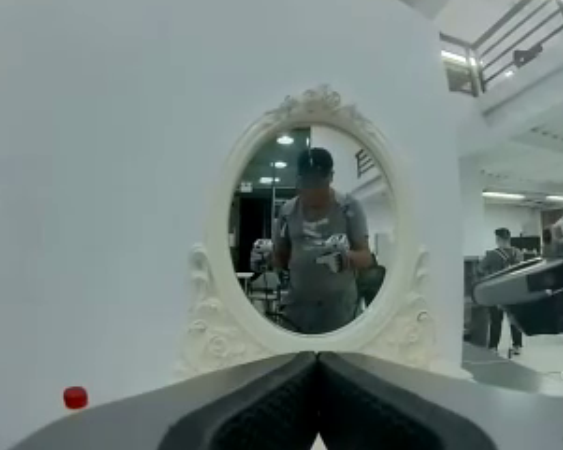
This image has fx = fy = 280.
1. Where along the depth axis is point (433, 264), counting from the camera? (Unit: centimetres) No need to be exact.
I'd say 73 centimetres.
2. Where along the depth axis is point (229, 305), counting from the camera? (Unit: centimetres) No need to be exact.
I'd say 67 centimetres.
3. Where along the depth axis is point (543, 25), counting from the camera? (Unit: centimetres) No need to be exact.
I'd say 174 centimetres.
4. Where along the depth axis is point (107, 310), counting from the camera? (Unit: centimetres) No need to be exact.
I'd say 66 centimetres.
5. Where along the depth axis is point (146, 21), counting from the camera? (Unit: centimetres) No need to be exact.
I'd say 72 centimetres.
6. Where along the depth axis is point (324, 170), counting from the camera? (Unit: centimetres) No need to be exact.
I'd say 75 centimetres.
